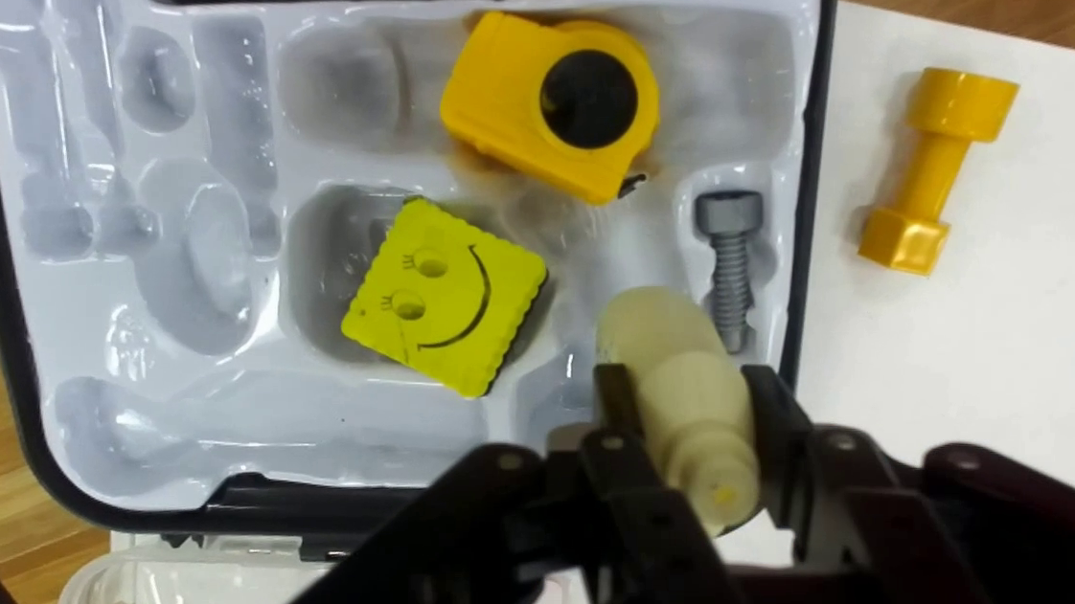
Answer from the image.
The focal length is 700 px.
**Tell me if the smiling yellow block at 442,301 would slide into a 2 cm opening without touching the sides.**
nope

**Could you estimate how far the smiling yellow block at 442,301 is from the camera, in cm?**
21.9 cm

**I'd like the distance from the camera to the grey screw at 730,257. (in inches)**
8.7 in

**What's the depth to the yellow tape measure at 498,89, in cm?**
21.3 cm

